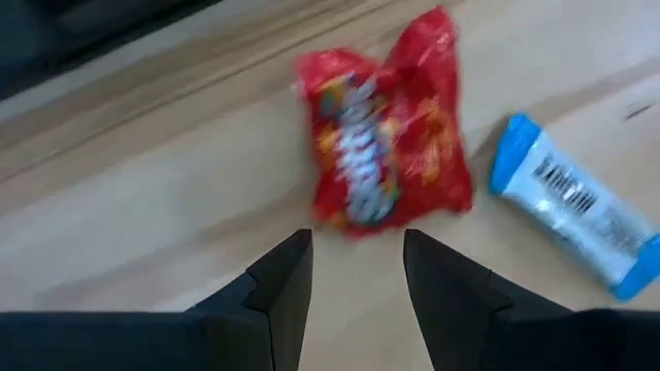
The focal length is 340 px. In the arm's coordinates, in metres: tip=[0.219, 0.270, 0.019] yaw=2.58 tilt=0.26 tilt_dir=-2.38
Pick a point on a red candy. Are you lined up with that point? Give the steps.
Red candy: at (384, 135)
Spot straight below the gripper: (355, 233)
Gap right in the picture: about 0.011 m
Gap up in the picture: about 0.037 m
Picture right, in the arm's axes = (cos(yaw), sin(yaw)) = (cos(2.58), sin(2.58)) = (-0.846, 0.533)
Picture up, in the arm's axes = (-sin(yaw), cos(yaw)) = (-0.533, -0.846)
Move = gap right * picture right + gap up * picture up = 0.011 * (-0.846, 0.533) + 0.037 * (-0.533, -0.846) = (-0.029, -0.025) m
Goal = tip + move = (0.219, 0.270) + (-0.029, -0.025) = (0.190, 0.245) m
Length of the move = sqrt((-0.029)^2 + (-0.025)^2) = 0.038 m
Lined up (within 0.02 m)? 0.038 >= 0.02, so no
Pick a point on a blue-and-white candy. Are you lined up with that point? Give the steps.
Blue-and-white candy: at (572, 204)
Spot straight below the gripper: (355, 233)
Gap right in the picture: about 0.093 m
Gap up in the picture: about 0.009 m
Picture right, in the arm's axes = (cos(yaw), sin(yaw)) = (cos(2.58), sin(2.58)) = (-0.846, 0.533)
Picture up, in the arm's axes = (-sin(yaw), cos(yaw)) = (-0.533, -0.846)
Move = gap right * picture right + gap up * picture up = 0.093 * (-0.846, 0.533) + 0.009 * (-0.533, -0.846) = (-0.083, 0.042) m
Goal = tip + move = (0.219, 0.270) + (-0.083, 0.042) = (0.136, 0.312) m
Length of the move = sqrt((-0.083)^2 + 0.042^2) = 0.093 m
Lined up (within 0.02 m)? 0.093 >= 0.02, so no
